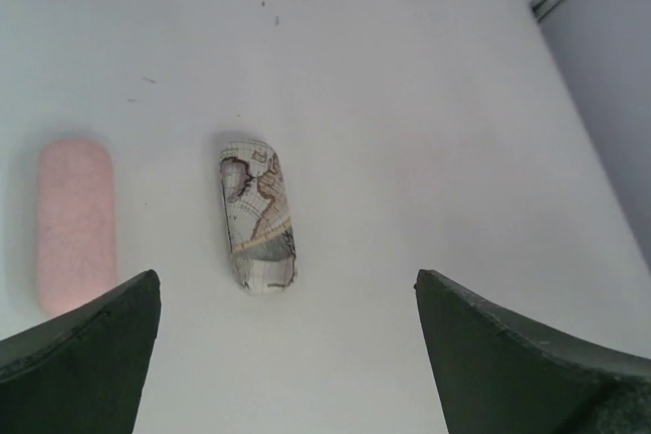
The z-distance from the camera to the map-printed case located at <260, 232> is 40 centimeters.
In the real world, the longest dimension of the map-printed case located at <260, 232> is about 15 centimeters.
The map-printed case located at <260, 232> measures 6 centimeters across.
